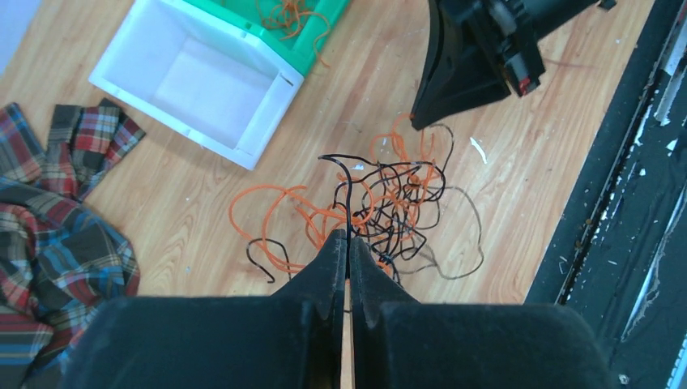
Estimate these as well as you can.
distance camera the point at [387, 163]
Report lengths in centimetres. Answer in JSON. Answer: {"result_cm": 40.2}
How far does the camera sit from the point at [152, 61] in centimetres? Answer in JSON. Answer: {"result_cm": 40.5}
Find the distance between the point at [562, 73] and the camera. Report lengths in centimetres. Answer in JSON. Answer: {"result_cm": 39.6}
